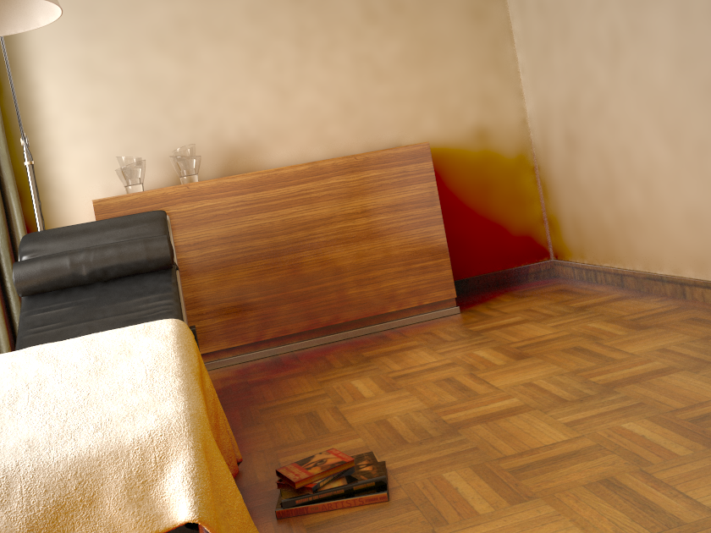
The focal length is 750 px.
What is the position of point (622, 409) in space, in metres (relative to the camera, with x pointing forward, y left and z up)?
(2.21, -0.76, -0.41)

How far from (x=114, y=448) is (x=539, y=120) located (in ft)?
11.0

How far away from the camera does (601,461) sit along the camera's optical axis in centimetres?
191

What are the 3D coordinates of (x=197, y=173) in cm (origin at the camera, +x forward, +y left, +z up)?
(368, 79, 46)

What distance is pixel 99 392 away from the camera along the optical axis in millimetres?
1657

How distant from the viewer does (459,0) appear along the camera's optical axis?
4221 mm

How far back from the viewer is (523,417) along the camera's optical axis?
7.51 feet

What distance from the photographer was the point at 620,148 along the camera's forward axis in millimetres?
3570

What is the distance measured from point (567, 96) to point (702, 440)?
240 cm

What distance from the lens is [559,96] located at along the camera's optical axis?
3.98 metres

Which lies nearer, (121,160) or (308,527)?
(308,527)

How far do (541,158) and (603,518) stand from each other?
299 cm

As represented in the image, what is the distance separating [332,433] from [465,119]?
2.41 m

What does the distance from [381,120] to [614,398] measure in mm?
2305

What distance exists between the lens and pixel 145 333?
187cm

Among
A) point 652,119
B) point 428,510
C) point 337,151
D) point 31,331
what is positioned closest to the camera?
point 428,510

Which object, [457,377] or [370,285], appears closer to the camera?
[457,377]

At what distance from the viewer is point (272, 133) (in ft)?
13.2

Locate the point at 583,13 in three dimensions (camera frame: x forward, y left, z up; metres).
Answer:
(3.59, -1.12, 1.24)

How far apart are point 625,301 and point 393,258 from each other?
3.64 ft

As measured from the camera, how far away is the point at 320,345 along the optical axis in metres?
3.74

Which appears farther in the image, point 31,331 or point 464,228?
point 464,228

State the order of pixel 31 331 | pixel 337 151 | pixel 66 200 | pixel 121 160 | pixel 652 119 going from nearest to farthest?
pixel 31 331, pixel 652 119, pixel 121 160, pixel 66 200, pixel 337 151
